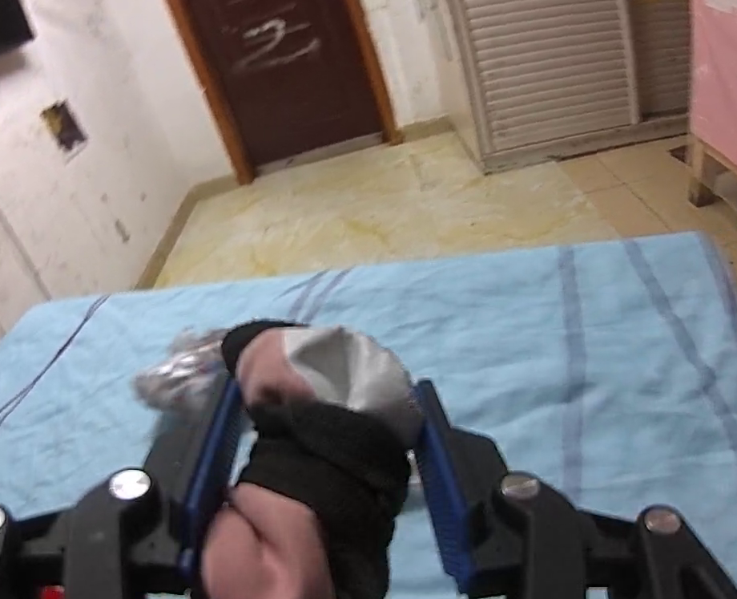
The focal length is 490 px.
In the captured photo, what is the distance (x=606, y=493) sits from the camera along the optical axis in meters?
0.168

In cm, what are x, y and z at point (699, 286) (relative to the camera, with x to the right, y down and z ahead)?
(18.6, -0.5, 23.1)

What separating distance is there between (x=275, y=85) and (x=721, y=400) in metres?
2.495

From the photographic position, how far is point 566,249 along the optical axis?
28.7 centimetres

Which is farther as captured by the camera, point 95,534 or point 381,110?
point 381,110

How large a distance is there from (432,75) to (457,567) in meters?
2.523

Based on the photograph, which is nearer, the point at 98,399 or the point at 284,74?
the point at 98,399

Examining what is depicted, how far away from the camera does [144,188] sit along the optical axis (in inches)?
81.54

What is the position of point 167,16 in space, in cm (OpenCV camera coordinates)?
(-96.8, -139.3, 199.3)

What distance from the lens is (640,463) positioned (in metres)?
0.172

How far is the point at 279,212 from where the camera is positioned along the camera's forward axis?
219.6cm

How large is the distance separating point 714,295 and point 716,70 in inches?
54.55

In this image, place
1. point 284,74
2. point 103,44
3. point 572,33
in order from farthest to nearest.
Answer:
point 284,74 > point 103,44 > point 572,33

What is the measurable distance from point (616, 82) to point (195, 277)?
1950 mm

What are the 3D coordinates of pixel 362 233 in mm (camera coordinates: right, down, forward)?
(-22, -249, 1866)

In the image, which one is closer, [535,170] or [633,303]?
[633,303]

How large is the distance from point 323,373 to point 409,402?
21 mm

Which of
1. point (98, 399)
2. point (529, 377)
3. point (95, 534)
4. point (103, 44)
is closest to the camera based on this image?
point (95, 534)

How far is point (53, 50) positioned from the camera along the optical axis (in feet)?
4.730

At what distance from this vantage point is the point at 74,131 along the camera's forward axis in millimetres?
1568

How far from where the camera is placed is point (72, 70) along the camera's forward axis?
1.573 metres

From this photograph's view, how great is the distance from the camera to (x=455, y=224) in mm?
1757

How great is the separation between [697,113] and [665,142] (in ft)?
2.146
